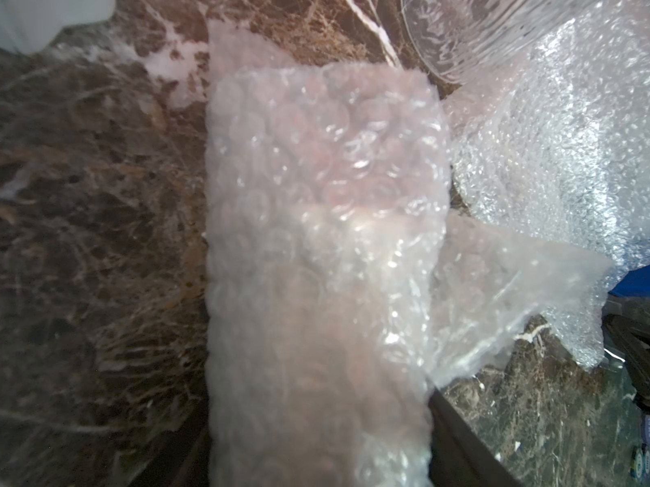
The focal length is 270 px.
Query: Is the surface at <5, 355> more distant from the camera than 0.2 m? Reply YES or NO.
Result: NO
